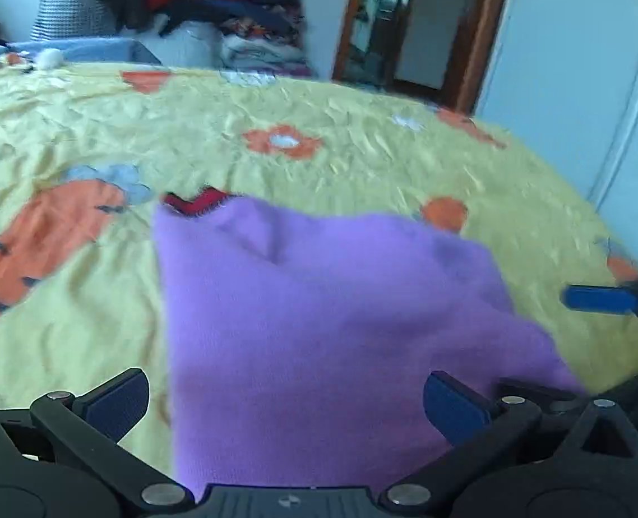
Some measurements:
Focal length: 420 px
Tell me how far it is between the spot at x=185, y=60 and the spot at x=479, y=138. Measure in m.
1.564 m
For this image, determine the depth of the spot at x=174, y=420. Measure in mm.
159 mm
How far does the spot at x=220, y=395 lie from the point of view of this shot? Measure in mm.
164 mm
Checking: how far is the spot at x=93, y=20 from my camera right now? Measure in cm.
147.7 cm
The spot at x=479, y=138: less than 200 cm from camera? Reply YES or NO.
YES
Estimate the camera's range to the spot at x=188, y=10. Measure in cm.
169.3 cm
